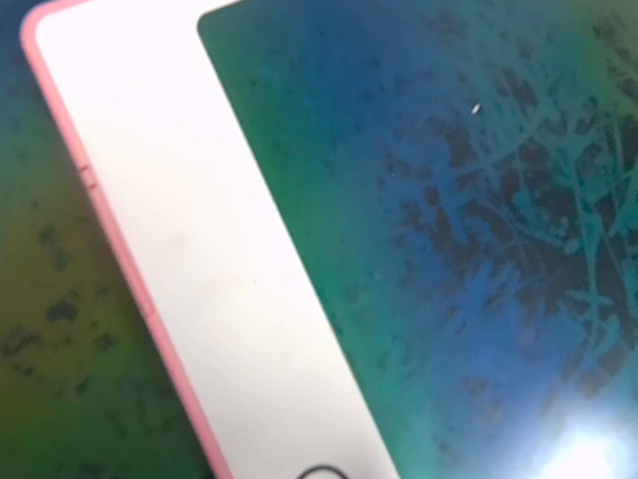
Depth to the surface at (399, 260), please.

Around 4.4 inches

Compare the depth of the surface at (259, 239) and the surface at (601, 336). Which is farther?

The surface at (601, 336)

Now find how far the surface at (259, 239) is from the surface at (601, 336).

Around 3.0 inches

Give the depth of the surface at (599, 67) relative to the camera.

Around 5.3 inches

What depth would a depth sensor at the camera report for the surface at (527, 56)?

Around 5.0 inches

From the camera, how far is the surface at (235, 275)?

Around 4.0 inches

